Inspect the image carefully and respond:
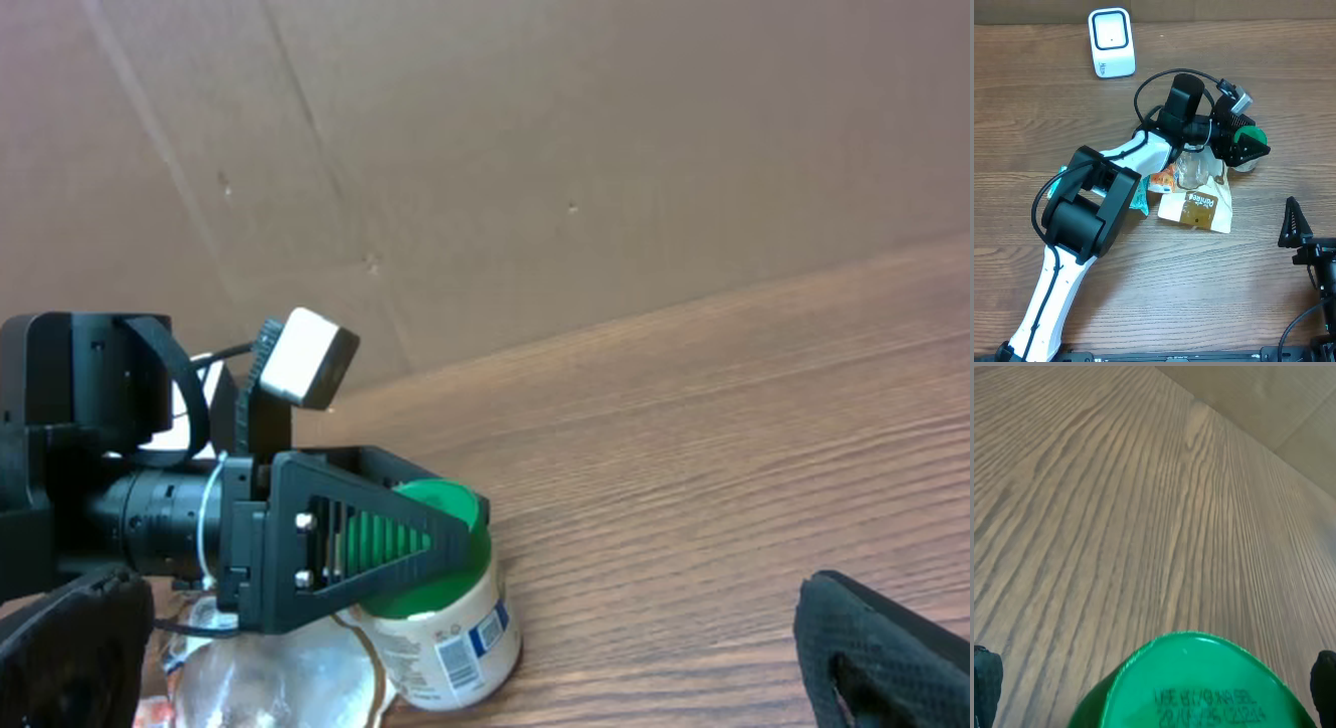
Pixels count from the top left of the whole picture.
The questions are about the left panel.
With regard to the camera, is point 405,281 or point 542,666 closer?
point 542,666

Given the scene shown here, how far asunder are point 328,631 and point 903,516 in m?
0.30

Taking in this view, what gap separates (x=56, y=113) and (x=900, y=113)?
72.5 cm

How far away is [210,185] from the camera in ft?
1.95

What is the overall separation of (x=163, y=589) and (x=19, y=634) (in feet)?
1.46

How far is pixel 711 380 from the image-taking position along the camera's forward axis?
48.3cm

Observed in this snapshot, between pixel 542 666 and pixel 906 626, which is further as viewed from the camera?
pixel 542 666

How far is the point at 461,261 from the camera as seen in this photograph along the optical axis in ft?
2.01

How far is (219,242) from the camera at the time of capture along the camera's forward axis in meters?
0.62

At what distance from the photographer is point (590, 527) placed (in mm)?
384

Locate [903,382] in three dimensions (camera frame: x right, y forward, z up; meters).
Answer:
(0.266, 0.412, -0.012)

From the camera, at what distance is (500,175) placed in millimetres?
577

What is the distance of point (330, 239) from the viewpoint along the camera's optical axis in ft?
2.01

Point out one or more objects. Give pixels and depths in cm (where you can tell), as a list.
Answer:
- small white jar [442, 631]: 27.5 cm
- cardboard wall [511, 143]: 56.5 cm
- clear wrapper [281, 678]

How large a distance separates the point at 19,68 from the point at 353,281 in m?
0.34

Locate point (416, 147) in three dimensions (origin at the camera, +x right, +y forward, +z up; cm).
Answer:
(-6.1, 57.1, 19.0)

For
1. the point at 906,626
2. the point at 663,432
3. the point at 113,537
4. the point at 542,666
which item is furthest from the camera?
the point at 663,432

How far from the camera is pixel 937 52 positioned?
1.695 ft
